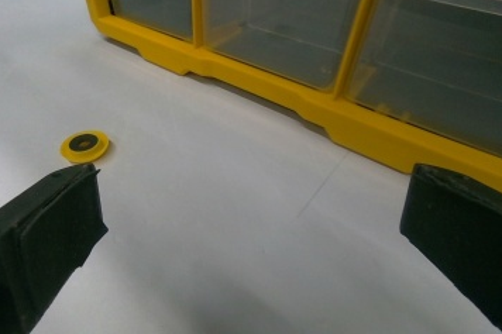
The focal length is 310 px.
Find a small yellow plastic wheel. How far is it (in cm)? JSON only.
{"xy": [85, 145], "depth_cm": 18.9}
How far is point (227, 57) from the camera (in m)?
0.240
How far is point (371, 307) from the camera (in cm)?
13.0
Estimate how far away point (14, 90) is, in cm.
24.5
